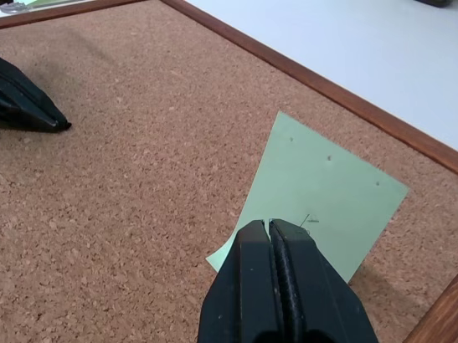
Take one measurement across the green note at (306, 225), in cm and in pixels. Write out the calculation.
Physical span ≈ 4.5 cm
Endpoints: (250, 192), (364, 259)
Span in pixels = √((364 − 250)² + (259 − 192)²) = 132 px
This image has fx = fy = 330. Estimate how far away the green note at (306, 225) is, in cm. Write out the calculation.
Distance from the camera = focal length × physical span / span in pixels = 330 × 4.5 / 132 = 11.2 cm
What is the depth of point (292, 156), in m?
0.112
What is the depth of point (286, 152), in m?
0.113
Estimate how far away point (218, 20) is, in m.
0.313
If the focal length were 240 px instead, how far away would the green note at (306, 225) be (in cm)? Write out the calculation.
Distance from the camera = focal length × physical span / span in pixels = 240 × 4.5 / 132 = 8.2 cm
